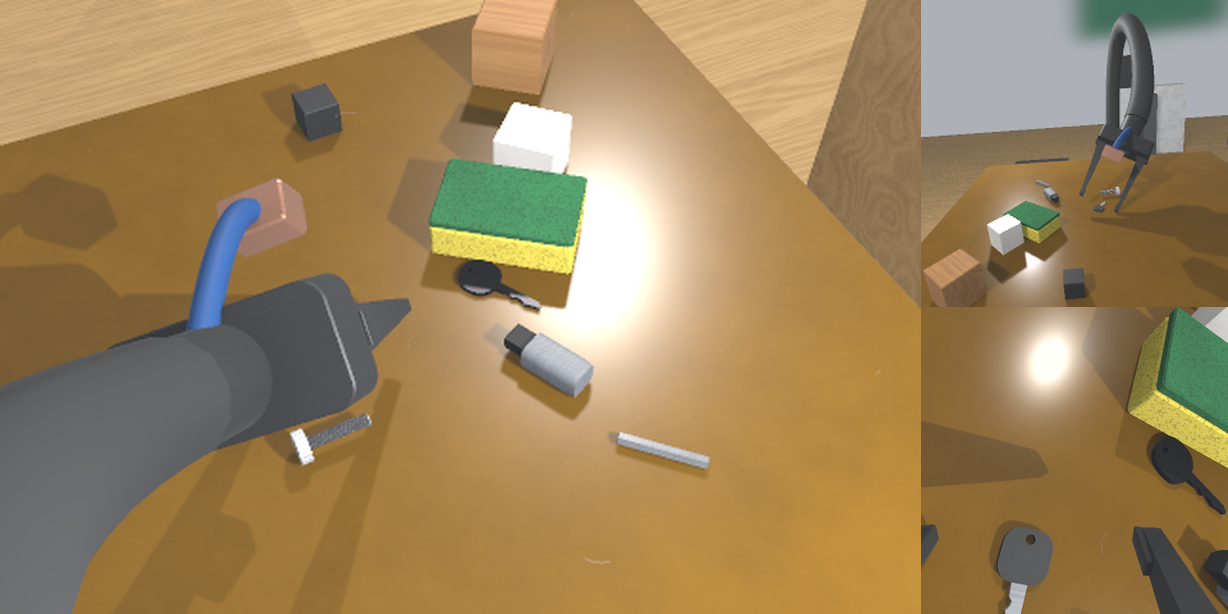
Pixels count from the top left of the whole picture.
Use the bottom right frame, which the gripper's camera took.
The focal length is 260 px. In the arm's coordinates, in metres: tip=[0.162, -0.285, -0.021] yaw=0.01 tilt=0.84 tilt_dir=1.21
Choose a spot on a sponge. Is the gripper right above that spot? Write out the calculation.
Sponge: at (1206, 395)
Going straight down, the gripper lands at: (1026, 534)
Error right in the image ≈ 0.082 m
Error up in the image ≈ 0.068 m
Image right, in the arm's axes = (cos(yaw), sin(yaw)) = (cos(0.01), sin(0.01)) = (1.000, 0.010)
Image up, in the arm's axes = (-sin(yaw), cos(yaw)) = (-0.010, 1.000)
Move = error right × image right + error up × image up = 0.082 × (1.000, 0.010) + 0.068 × (-0.010, 1.000) = (0.081, 0.069) m
Target = tip + move = (0.162, -0.285) + (0.081, 0.069) = (0.243, -0.216) m
Length of the move = √(0.081² + 0.069²) = 0.106 m
Lined up (within 0.02 m)? 0.106 ≥ 0.02, so no
